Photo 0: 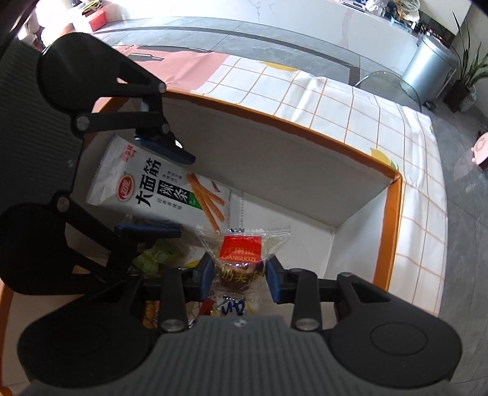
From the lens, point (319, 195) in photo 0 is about 0.180m away.
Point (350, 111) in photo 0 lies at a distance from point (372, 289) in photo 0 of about 0.296m.
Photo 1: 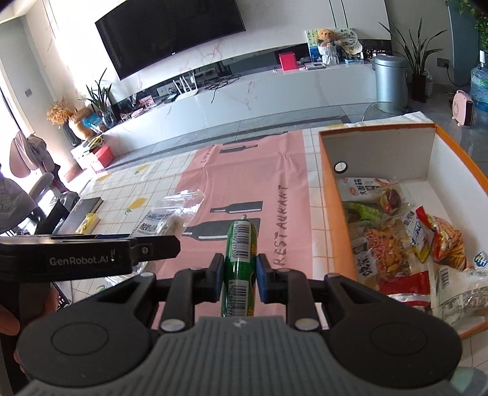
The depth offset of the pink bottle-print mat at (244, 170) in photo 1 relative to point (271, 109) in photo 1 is -1.147m.
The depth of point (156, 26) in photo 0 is 1.193m.
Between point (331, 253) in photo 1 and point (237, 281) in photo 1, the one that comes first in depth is point (237, 281) in photo 1.
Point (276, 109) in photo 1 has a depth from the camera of 1.622m.
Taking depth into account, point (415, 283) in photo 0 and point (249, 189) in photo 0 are 0.222m apart.
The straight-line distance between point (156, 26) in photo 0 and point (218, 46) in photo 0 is 0.673m.
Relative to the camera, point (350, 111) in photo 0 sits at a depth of 0.287m.
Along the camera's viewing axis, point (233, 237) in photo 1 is 0.140m out.
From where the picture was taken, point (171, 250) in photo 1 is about 0.151m away.
